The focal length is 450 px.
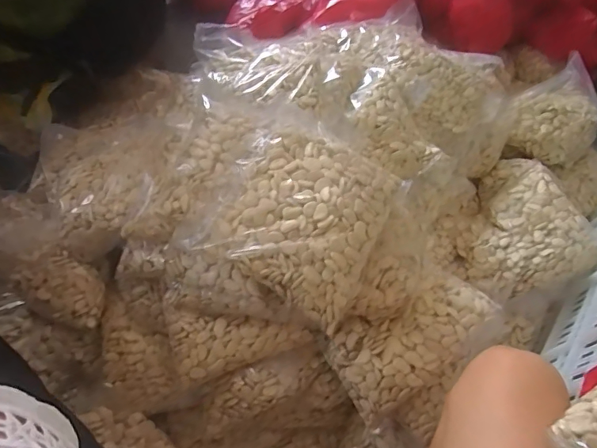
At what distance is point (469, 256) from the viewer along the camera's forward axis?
73.4 centimetres

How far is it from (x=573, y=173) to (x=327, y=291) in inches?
24.90

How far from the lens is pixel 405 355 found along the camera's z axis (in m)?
0.57

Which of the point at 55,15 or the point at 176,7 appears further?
the point at 176,7

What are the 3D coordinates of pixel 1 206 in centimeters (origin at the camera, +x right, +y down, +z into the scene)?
(-53.4, -3.1, 81.7)

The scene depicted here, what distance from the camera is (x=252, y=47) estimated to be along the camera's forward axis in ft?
2.79

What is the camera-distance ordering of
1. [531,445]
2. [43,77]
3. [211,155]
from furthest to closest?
[43,77] > [211,155] > [531,445]

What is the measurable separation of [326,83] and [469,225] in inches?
13.24

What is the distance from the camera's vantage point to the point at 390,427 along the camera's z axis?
0.62m

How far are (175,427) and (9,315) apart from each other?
0.989ft

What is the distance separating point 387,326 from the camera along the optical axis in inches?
23.53

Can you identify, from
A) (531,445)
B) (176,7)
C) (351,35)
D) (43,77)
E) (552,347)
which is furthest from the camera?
(176,7)

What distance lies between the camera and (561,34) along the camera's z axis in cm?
104.8

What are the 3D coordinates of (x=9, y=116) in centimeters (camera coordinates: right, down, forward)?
(-57.6, -21.4, 90.6)

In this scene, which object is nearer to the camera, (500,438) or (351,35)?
(500,438)

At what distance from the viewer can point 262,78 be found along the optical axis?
2.226 feet

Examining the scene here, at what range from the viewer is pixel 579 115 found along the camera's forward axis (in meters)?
0.84

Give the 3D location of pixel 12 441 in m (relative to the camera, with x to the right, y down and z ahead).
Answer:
(-0.156, 0.118, 0.247)

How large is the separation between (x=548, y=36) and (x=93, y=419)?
3.963 feet

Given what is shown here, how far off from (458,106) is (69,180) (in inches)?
24.85

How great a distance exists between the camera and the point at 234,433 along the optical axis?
647mm

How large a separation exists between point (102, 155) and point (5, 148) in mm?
381

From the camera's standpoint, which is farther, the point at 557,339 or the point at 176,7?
the point at 176,7
